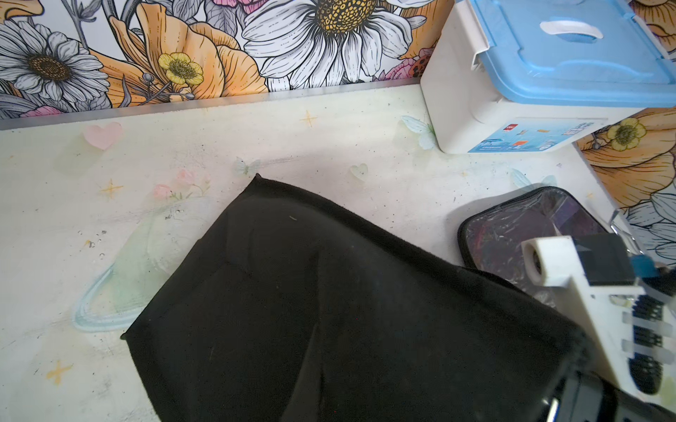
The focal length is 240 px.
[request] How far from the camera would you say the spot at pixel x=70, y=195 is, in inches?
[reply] 13.5 inches
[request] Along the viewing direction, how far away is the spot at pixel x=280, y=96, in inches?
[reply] 19.1 inches
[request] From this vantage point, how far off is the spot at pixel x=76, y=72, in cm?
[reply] 35.9 centimetres
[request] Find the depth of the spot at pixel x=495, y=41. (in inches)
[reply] 12.9 inches
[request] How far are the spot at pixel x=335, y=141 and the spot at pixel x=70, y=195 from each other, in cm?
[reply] 41.3 centimetres
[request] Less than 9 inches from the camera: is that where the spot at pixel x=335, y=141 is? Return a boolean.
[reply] false
